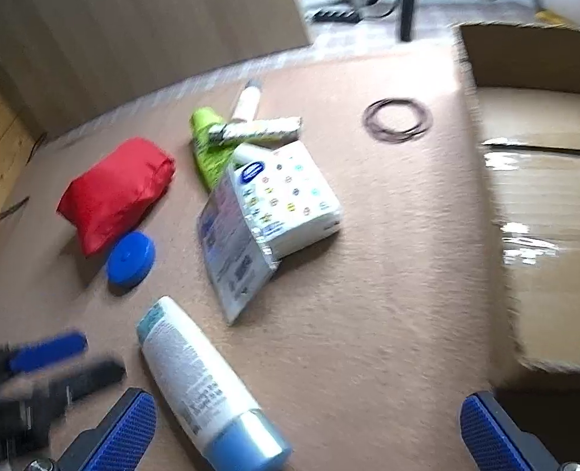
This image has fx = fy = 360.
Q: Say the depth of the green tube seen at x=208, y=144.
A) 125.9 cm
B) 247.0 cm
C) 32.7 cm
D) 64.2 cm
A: C
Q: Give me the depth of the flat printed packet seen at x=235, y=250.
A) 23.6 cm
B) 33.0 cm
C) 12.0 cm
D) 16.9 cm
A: A
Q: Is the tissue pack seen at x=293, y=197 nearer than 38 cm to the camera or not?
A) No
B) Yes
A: B
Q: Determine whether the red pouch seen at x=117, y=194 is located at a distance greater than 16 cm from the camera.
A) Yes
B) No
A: A
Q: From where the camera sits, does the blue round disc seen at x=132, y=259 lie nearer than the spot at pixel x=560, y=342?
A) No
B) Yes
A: A
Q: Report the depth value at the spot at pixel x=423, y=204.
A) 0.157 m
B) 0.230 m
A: B
